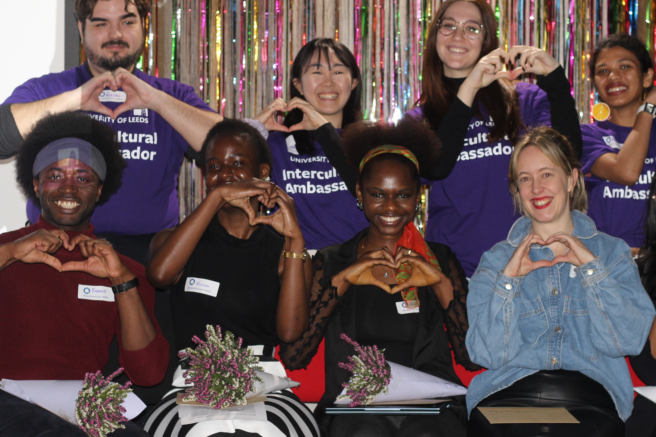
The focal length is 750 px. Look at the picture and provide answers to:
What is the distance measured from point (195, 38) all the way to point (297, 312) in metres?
2.30

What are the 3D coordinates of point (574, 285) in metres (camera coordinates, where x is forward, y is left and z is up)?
(2.56, -0.85, -0.23)

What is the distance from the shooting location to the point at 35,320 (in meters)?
2.58

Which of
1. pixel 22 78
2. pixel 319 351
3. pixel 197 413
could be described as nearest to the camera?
pixel 197 413

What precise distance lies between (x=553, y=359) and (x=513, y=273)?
1.07 feet

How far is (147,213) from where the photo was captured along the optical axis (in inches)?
130

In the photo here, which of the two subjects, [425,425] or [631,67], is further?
[631,67]

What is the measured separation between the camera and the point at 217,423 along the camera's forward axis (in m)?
2.36

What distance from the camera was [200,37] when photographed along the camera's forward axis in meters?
4.38

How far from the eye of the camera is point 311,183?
135 inches

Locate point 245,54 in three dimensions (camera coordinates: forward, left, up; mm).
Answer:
(4390, 480, 962)

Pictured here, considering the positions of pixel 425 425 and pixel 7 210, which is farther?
pixel 7 210

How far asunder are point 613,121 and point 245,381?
2.23 metres

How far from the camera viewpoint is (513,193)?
108 inches

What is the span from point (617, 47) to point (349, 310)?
6.10ft

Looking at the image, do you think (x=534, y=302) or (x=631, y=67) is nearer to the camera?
(x=534, y=302)

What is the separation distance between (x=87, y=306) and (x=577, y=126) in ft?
6.83

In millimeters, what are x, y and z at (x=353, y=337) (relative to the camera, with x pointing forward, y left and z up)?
(2773, -94, -436)

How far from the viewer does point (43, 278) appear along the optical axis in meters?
2.63

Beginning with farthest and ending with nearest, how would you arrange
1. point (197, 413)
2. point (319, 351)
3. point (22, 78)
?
point (22, 78) > point (319, 351) > point (197, 413)

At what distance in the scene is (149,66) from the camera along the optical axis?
173 inches

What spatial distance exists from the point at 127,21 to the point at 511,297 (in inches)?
84.5

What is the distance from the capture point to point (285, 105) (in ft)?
11.3
